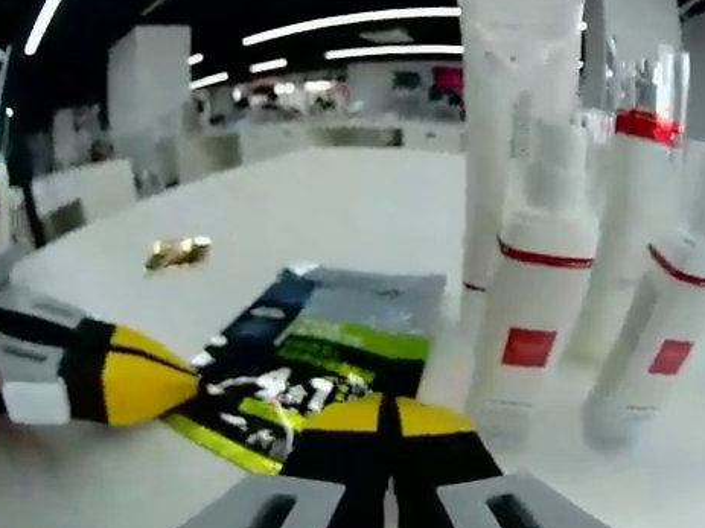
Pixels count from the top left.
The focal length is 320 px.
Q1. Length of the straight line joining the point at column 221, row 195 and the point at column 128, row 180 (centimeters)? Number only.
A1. 167.8

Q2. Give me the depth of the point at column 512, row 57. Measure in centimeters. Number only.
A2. 10.3

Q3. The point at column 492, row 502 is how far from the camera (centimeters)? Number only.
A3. 5.5

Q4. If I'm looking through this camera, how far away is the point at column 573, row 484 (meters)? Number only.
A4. 0.082

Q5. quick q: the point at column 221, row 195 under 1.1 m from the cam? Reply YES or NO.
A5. YES

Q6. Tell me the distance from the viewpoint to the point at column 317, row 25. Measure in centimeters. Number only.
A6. 309.6

